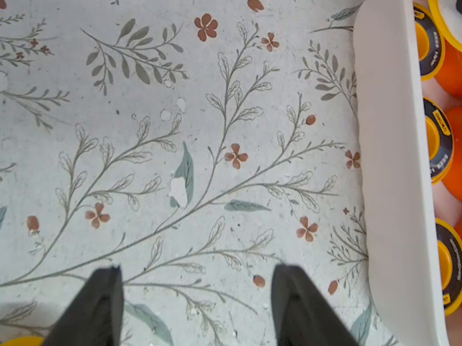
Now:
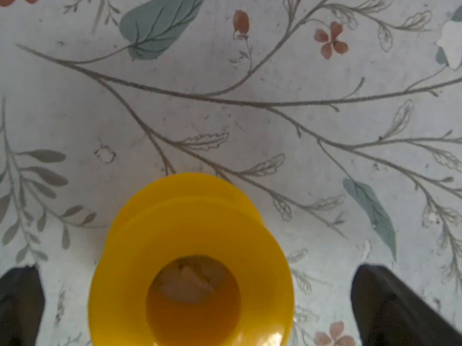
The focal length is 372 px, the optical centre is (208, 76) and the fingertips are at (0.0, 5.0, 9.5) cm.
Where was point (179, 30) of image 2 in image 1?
out of view
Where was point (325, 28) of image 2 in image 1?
[92, 209]
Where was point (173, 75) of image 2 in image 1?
out of view
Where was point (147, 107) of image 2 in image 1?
out of view
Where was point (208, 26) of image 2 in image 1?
[10, 233]
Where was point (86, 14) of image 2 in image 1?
out of view
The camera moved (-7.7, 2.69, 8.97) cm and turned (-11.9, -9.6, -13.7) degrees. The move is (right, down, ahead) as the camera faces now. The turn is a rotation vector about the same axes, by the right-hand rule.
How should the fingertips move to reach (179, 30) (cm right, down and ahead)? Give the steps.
Match in image 1: out of view, so can't triangulate
Depth by eye ~ 12.3 cm
Right of the camera = (x - centre x) * depth / focal length = (179 - 208) * 12.3 / 372 = -1.0 cm
Down from the camera = (y - centre y) * depth / focal length = (30 - 76) * 12.3 / 372 = -1.5 cm
From the fingertips = (right, down, depth) - fingertips = (-1.0, -1.5, 12.3) - (0.0, 5.0, 9.5) = (-1.0, -6.5, 2.8) cm
Between the fingers? no
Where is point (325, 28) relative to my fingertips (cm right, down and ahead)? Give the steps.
Match in image 1: (92, 209)
Lens distortion: small
With the camera's turn undone = (92, 209) rotated by (11.9, 9.6, 13.7) degrees = (144, 103)
Disparity in x = 144 - 325 = -181 px
Pixels from centre = 144 - 208 = -64 px
Depth = (focal length * move right - pixels from centre * move ahead) / disparity = (372 * (-7.7) - (-64) * 8.97) / (-181) = (-2864.4 - (-574.08)) / (-181) = -2290.32 / (-181) = 12.7 cm
Right of the camera = (x - centre x) * depth / focal length = (325 - 208) * 12.7 / 372 = 4.0 cm
Down from the camera = (y - centre y) * depth / focal length = (28 - 76) * 12.7 / 372 = -1.6 cm
From the fingertips = (right, down, depth) - fingertips = (4.0, -1.6, 12.7) - (0.0, 5.0, 9.5) = (4.0, -6.6, 3.2) cm
Between the fingers? no
